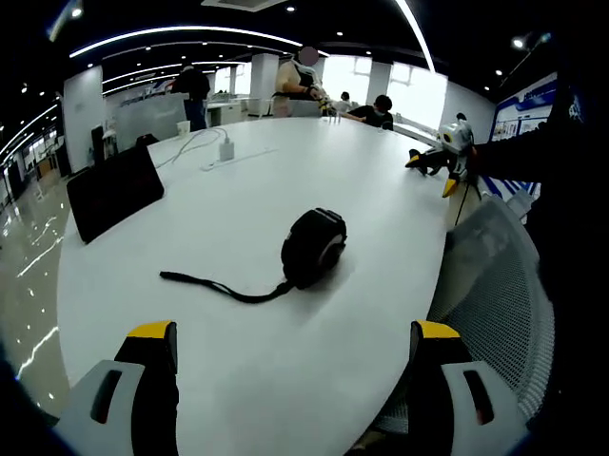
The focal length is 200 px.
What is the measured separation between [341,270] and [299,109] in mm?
1645

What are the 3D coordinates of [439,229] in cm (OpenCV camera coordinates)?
(32.8, -0.8, 39.5)

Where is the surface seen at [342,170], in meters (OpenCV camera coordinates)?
(0.128, -0.190, 0.588)

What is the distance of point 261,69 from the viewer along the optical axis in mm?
4558

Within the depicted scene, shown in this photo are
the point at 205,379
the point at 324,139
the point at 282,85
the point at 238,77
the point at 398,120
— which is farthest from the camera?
the point at 238,77

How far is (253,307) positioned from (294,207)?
0.748 ft

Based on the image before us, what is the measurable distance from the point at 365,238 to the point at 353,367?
0.725ft

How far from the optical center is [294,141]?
32.17 inches

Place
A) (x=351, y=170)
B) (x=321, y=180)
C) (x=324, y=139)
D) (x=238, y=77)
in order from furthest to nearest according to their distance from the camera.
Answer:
(x=238, y=77) > (x=324, y=139) > (x=351, y=170) > (x=321, y=180)

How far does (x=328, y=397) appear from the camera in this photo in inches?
5.90

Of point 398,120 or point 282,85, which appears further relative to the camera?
point 398,120

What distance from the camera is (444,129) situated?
13.31 inches

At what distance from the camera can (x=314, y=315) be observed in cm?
22.1

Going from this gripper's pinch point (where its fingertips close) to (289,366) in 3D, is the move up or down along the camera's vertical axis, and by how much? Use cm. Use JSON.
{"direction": "down", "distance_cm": 7.7}

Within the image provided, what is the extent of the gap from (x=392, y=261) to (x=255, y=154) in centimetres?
54.9

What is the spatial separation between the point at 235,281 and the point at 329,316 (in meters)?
0.127

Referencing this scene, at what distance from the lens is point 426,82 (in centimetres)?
314.5

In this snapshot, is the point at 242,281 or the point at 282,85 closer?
the point at 242,281

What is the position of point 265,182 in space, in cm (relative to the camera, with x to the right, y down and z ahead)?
(-8.4, -12.0, 46.9)

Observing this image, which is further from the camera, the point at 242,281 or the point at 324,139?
the point at 324,139

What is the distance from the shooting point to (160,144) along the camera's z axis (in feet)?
2.483

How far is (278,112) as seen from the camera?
1498 mm

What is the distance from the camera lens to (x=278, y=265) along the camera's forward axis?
279 mm

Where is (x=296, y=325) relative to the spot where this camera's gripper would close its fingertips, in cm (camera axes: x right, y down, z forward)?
(-0.8, 4.6, 9.4)

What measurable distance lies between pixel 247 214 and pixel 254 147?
44.3 centimetres

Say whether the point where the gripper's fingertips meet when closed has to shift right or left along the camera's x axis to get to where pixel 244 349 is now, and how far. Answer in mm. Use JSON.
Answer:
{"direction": "left", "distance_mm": 62}

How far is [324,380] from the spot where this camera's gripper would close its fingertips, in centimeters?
10.7
